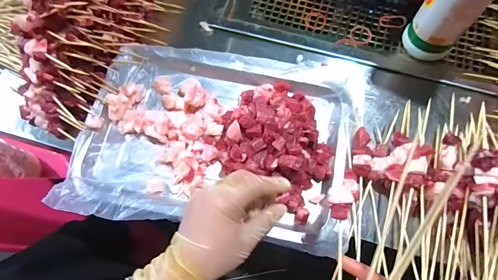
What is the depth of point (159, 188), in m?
0.357
